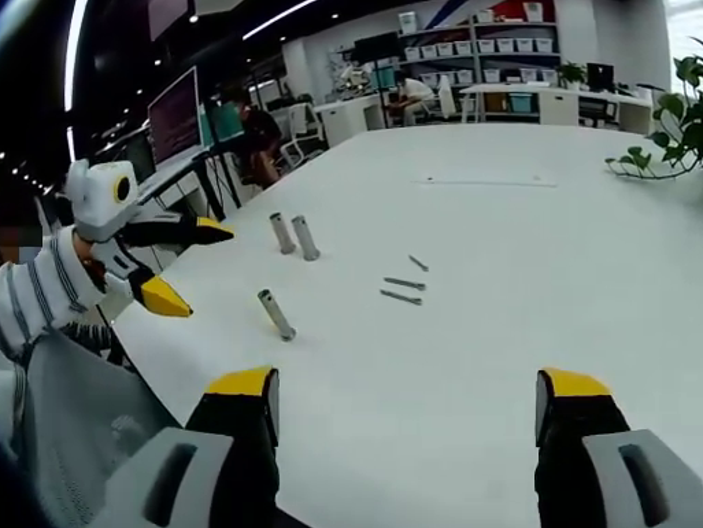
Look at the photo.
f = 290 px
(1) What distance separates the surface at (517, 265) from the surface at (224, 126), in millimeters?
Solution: 1992 millimeters
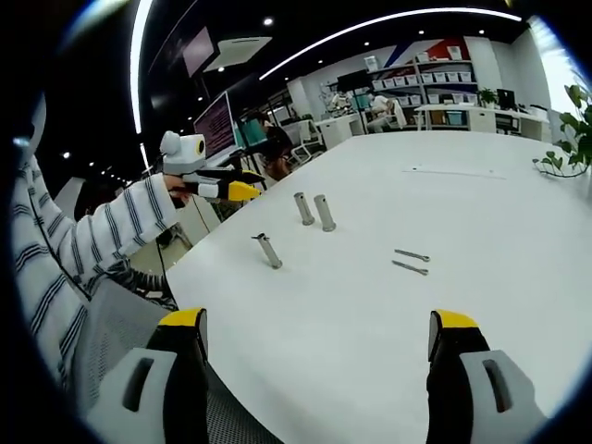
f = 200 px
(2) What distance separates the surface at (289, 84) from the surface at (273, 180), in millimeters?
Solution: 4730 millimeters
